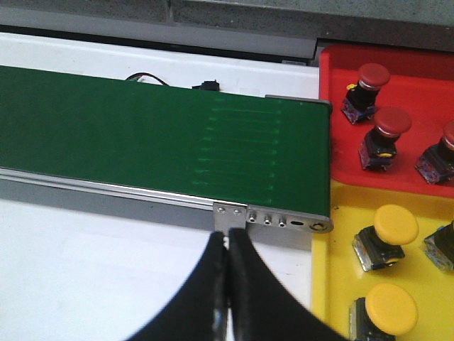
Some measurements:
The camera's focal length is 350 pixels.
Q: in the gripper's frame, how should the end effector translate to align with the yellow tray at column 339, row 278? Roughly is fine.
right 11 centimeters, down 16 centimeters
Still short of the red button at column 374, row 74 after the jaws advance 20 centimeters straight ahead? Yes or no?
yes
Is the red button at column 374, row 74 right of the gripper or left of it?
right
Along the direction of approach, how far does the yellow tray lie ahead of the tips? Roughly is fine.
~19 centimeters
